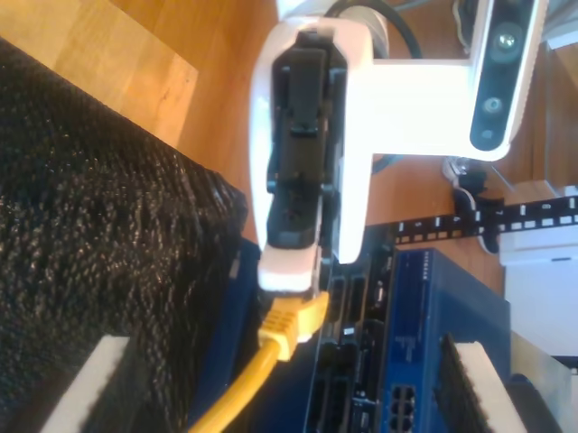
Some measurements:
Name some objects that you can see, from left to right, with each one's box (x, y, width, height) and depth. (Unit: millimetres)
black textured sheet: [0, 38, 247, 393], 531 mm
black perforated metal strip: [388, 197, 190, 47], 519 mm

